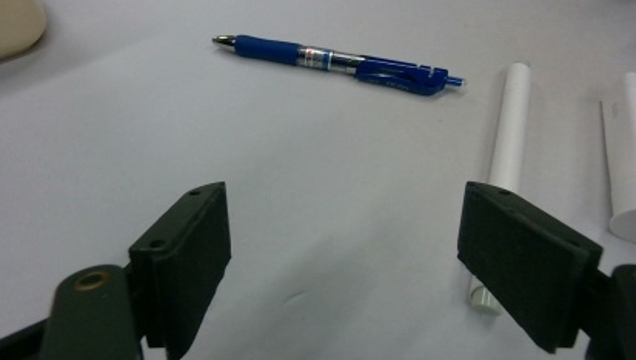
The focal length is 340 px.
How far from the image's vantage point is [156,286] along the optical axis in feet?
0.206

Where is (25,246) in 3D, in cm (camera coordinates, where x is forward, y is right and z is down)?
(14.0, -12.4, 2.8)

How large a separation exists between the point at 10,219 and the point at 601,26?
373 millimetres

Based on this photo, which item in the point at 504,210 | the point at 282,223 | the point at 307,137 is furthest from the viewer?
the point at 307,137

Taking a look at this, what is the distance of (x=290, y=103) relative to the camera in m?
0.190

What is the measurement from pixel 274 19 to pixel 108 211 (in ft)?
0.543

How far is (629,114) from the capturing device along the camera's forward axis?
0.163m

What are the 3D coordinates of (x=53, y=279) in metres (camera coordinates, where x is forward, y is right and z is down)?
(0.134, -0.107, 0.040)

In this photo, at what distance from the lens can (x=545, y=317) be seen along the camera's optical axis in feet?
0.229

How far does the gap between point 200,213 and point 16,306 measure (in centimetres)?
11.0

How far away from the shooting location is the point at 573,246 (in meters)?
0.064

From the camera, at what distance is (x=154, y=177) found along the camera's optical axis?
0.161m

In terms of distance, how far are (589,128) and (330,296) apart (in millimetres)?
171

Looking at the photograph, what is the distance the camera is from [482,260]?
8.8 centimetres

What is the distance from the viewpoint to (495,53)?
0.219m

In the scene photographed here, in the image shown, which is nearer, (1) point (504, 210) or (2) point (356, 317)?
(1) point (504, 210)

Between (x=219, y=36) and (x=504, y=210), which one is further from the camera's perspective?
(x=219, y=36)
